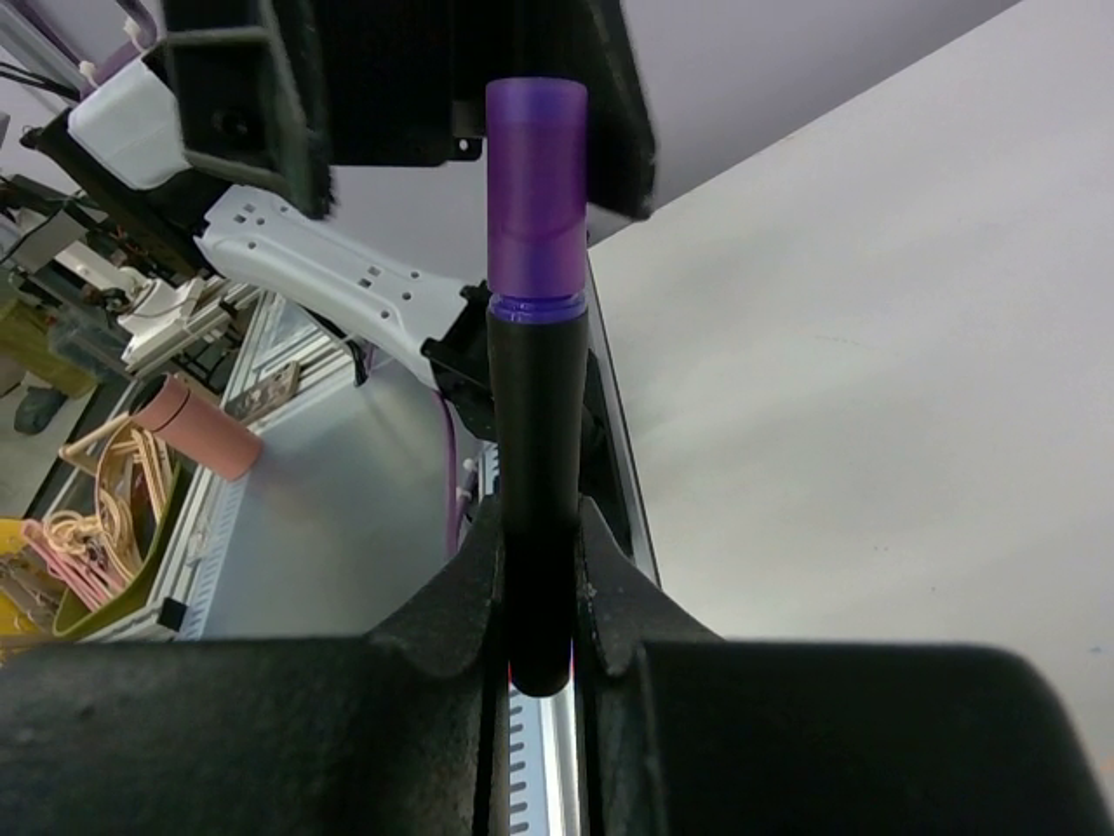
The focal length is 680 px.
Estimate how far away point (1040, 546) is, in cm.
32.3
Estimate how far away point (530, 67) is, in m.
0.124
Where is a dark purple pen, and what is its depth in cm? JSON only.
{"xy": [535, 114], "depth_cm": 9.3}
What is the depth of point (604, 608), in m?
0.087
